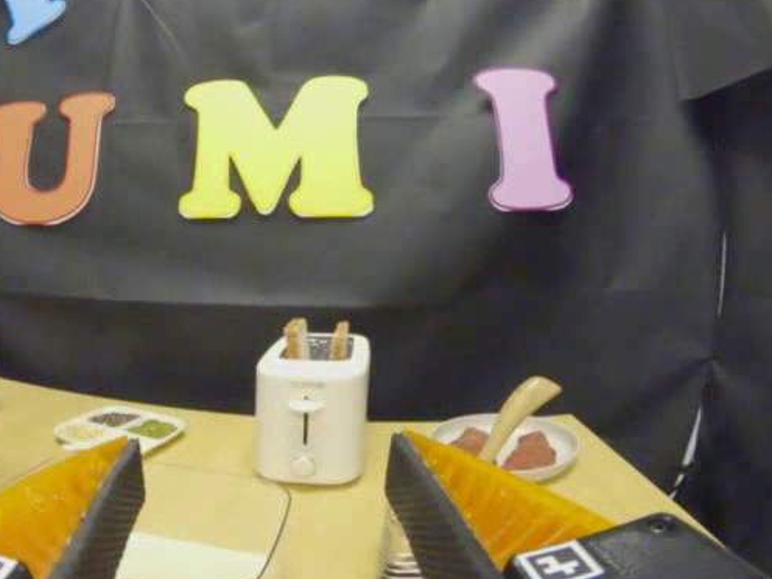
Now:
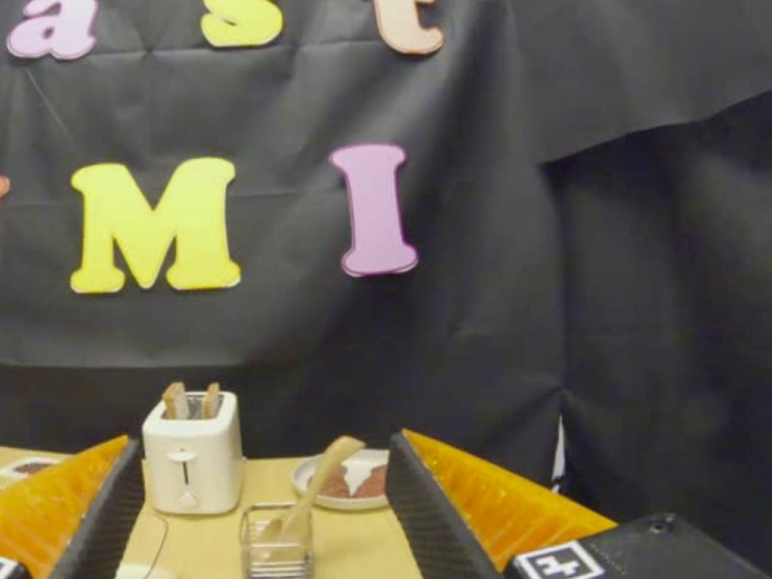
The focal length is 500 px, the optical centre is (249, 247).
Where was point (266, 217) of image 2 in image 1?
[404, 140]
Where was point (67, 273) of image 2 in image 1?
[176, 196]
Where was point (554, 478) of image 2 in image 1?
[684, 464]
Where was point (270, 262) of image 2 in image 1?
[407, 189]
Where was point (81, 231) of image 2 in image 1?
[194, 150]
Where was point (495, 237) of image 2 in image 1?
[648, 180]
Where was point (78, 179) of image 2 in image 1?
[192, 96]
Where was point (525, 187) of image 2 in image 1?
[674, 132]
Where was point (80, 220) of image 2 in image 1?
[193, 138]
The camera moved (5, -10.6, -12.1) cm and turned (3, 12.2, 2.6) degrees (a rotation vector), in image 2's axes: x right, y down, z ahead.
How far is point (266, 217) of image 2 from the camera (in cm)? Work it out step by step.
Same point in image 1: (404, 140)
Lens distortion: too large to triangulate
Depth by eye ≈ 100.2 cm
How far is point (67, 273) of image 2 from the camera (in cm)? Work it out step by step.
Same point in image 1: (176, 196)
Lens distortion: too large to triangulate
Depth by eye ≈ 97.7 cm
